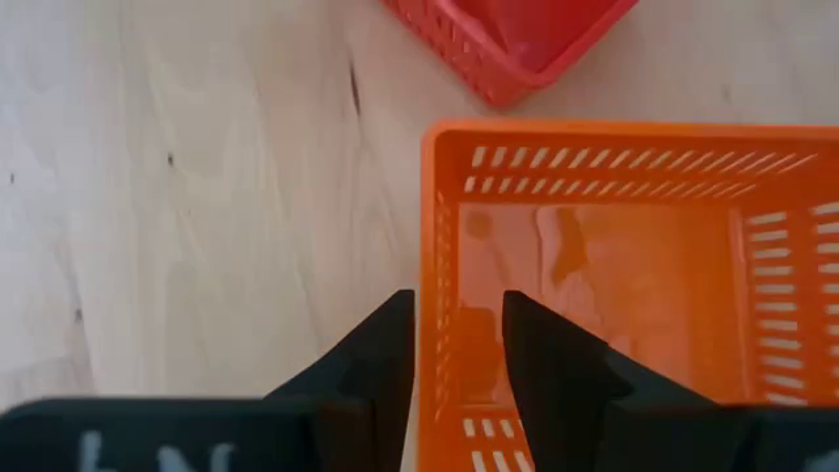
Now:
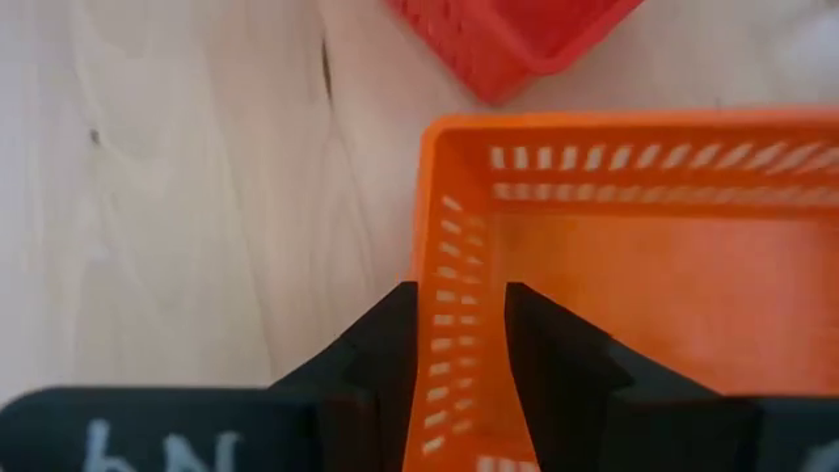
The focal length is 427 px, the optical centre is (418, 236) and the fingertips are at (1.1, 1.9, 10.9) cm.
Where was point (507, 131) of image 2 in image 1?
[499, 134]
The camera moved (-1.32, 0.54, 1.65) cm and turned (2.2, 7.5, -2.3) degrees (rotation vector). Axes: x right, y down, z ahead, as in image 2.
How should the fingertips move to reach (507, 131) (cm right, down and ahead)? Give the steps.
Same point in image 1: (499, 134)
Lens distortion: small
Without the rotation = (499, 134) rotated by (-2.2, -7.5, 2.3) degrees = (445, 155)
Parallax in x = 445 − 507 = -62 px
Pixels from centre = 445 − 418 = 27 px
Depth = (focal length × move right − pixels from centre × move ahead) ÷ parallax = (427 × (-1.32) − 27 × 1.65) ÷ (-62) = (-563.64 − 44.55) ÷ (-62) = -608.19 ÷ (-62) = 9.8 cm
Right of the camera = (x − centre x) × depth ÷ focal length = (507 − 418) × 9.8 ÷ 427 = 2.0 cm
Down from the camera = (y − centre y) × depth ÷ focal length = (131 − 236) × 9.8 ÷ 427 = -2.4 cm
Offset = (right, down, depth) − fingertips = (2.0, -2.4, 9.8) − (1.1, 1.9, 10.9) = (0.9, -4.3, -1.1) cm
Between the fingers? no
